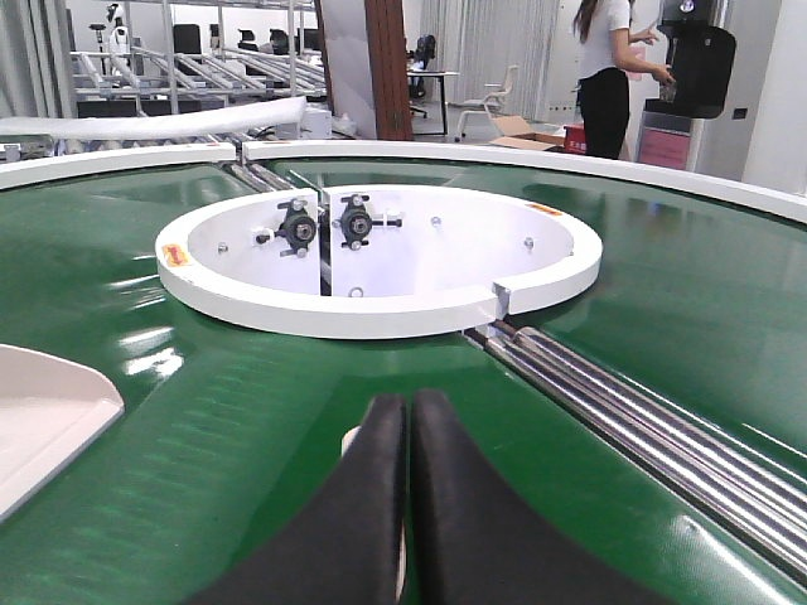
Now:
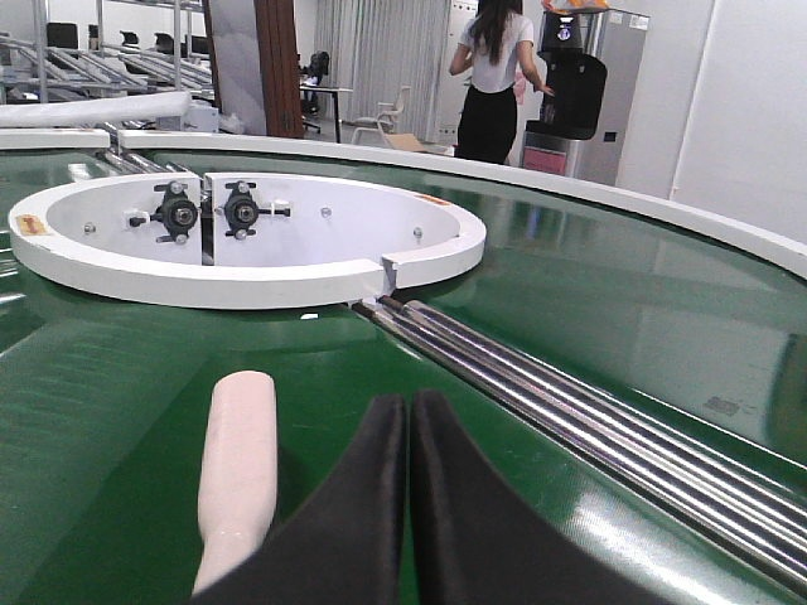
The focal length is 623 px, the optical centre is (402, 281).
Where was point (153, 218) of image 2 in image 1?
[277, 234]
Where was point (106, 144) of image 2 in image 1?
[232, 156]
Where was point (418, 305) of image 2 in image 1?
[531, 332]
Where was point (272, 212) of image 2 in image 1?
[385, 223]
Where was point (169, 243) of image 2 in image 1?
[291, 256]
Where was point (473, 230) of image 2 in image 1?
[588, 245]
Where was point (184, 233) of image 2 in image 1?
[305, 247]
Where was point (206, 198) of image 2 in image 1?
[323, 211]
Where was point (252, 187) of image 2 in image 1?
[366, 199]
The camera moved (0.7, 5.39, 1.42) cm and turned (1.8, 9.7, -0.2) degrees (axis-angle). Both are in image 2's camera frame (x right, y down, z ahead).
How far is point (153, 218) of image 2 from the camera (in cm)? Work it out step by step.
Match in image 1: (277, 234)
Lens distortion: small
Without the rotation = (277, 234) rotated by (-1.8, -9.7, 0.2) degrees = (163, 251)
Disparity in y = 251 - 218 = 33 px
Pixels from centre = 251 - 281 = -30 px
Depth = (focal length × move down - pixels from centre × move ahead) / disparity = (623 × 5.39 - (-30) × 1.42) / 33 = (3357.97 - (-42.6)) / 33 = 3400.57 / 33 = 103.0 cm
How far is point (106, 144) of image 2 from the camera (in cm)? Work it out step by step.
Match in image 1: (232, 156)
Lens distortion: small
Without the rotation = (232, 156) rotated by (-1.8, -9.7, 0.2) degrees = (114, 168)
Disparity in y = 168 - 144 = 24 px
Pixels from centre = 168 - 281 = -113 px
Depth = (focal length × move down - pixels from centre × move ahead) / disparity = (623 × 5.39 - (-113) × 1.42) / 24 = (3357.97 - (-160.46)) / 24 = 3518.43 / 24 = 146.6 cm
